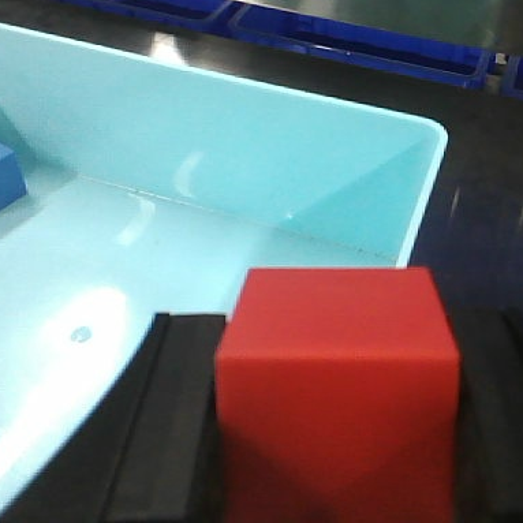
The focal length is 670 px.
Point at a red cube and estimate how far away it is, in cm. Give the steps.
Pixel: (337, 392)
Edges: (216, 395), (459, 395)
Span in the image = 459 − 216 = 243 px
Real span ≈ 3.3 cm
Depth = focal length × real span / span in the image = 670 × 3.3 / 243 = 9.1 cm
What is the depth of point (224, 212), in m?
0.433
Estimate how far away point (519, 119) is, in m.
0.548
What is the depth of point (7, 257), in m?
0.396
